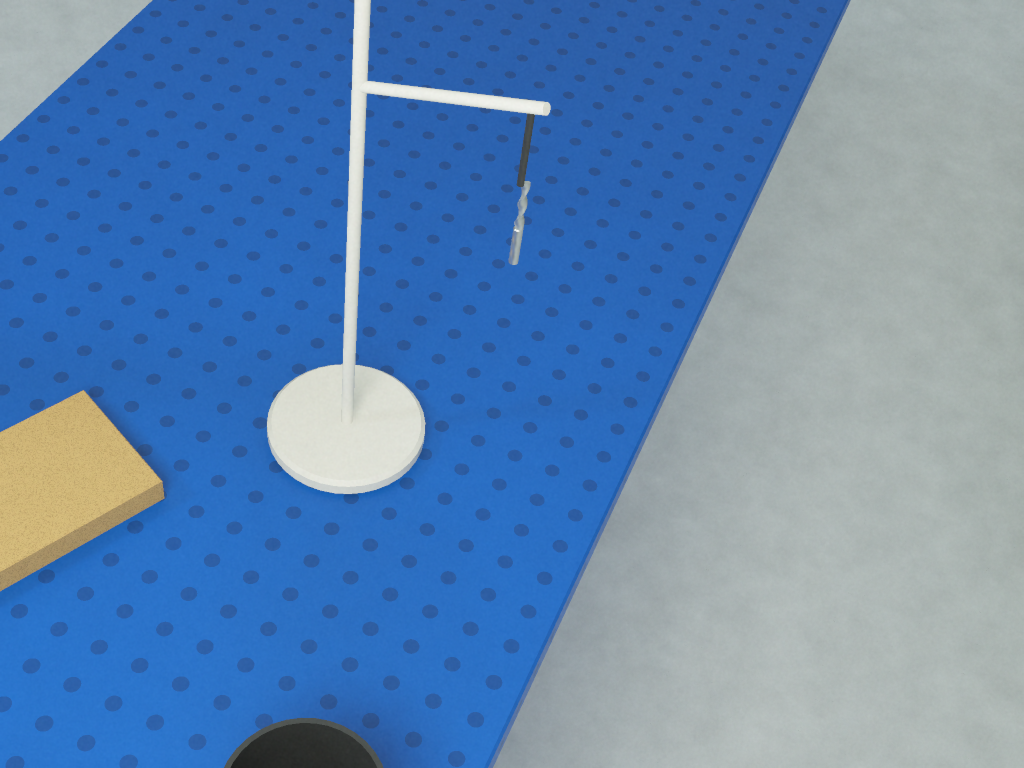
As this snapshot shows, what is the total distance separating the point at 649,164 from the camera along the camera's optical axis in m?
1.21

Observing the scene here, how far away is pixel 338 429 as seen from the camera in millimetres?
973

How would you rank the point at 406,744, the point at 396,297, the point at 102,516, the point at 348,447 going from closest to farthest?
the point at 406,744, the point at 102,516, the point at 348,447, the point at 396,297

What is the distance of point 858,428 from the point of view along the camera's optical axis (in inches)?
73.97

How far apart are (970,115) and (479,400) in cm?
160.2

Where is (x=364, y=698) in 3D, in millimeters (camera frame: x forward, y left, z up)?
(861, 88, -189)

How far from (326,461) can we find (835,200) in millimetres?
1403

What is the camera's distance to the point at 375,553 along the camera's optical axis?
929 mm

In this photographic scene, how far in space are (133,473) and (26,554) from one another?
85 mm

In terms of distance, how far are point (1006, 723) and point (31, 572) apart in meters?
1.15

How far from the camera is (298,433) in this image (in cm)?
96.7

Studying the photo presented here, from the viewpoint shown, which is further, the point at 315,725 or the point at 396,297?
the point at 396,297

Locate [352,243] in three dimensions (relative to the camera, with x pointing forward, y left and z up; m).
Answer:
(0.848, 0.094, 0.083)

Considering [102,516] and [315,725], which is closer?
[315,725]

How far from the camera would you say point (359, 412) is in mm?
985

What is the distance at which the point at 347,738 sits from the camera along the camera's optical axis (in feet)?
2.44

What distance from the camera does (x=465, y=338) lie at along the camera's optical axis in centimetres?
106.0

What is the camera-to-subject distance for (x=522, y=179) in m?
0.73

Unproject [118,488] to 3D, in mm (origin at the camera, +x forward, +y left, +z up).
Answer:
(915, 251, -67)

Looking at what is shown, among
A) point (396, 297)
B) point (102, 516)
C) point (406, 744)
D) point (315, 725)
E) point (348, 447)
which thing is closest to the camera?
point (315, 725)

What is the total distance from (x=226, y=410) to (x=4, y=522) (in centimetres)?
16.9

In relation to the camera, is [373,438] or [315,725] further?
[373,438]

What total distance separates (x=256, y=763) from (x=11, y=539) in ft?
0.78
